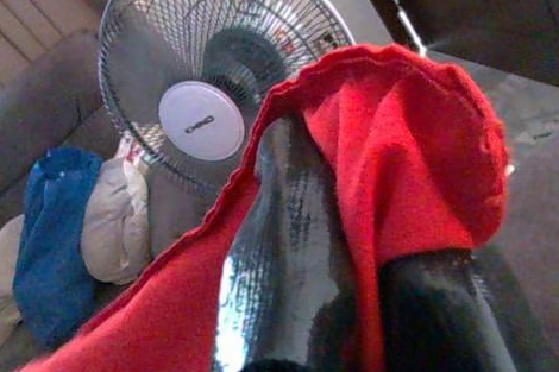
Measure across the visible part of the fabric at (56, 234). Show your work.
True size ≈ 43.2 cm
Edge pixels: (51, 346), (60, 148)
Size in the image = √((60 - 51)² + (346 - 148)²) = 198 px
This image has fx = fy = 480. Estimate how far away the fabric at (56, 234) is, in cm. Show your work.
Depth = focal length × true size / size in the image = 480 × 43.2 / 198 = 104.7 cm
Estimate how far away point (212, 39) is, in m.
0.560
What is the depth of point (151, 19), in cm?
56.9
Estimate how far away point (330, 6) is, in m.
0.507
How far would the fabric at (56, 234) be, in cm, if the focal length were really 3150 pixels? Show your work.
Depth = focal length × true size / size in the image = 3150 × 43.2 / 198 = 687.3 cm
